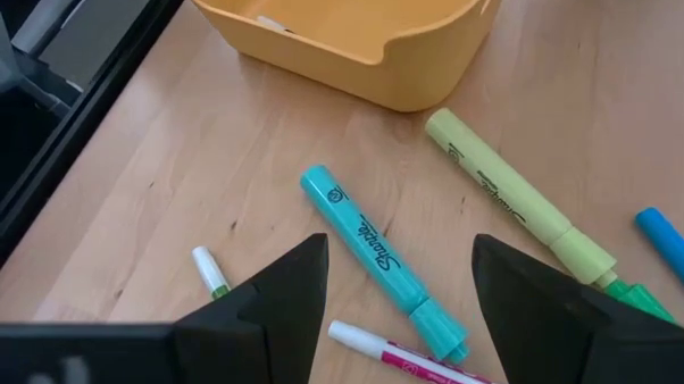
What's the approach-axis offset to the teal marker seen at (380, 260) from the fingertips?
0.063 meters
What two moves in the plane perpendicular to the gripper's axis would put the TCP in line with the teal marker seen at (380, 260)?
0.002 meters to the left; 0.037 meters down
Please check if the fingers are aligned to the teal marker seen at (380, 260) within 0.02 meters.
No
